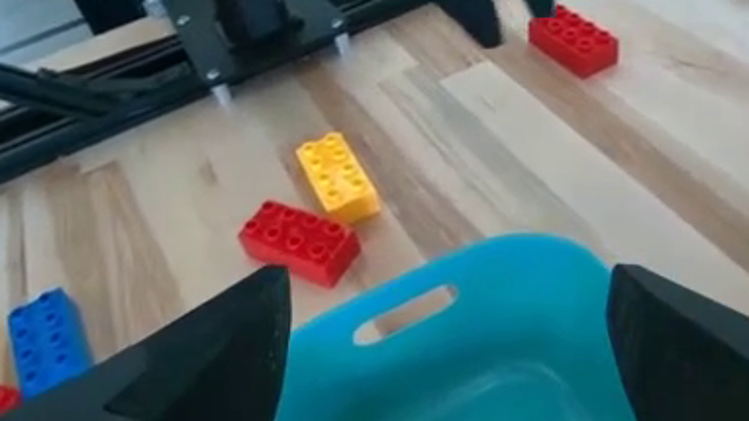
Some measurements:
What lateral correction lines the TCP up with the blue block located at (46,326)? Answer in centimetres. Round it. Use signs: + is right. -20
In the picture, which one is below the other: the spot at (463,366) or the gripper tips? the spot at (463,366)
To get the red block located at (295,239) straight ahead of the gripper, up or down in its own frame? down
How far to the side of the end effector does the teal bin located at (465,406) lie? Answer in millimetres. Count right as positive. 22
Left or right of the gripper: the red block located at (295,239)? left
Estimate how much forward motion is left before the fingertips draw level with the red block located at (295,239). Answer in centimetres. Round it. 23
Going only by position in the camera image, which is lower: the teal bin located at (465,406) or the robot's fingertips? the teal bin located at (465,406)
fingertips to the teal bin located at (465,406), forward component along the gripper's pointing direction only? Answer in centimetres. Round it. 14
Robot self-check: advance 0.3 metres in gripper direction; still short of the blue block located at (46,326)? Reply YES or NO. NO
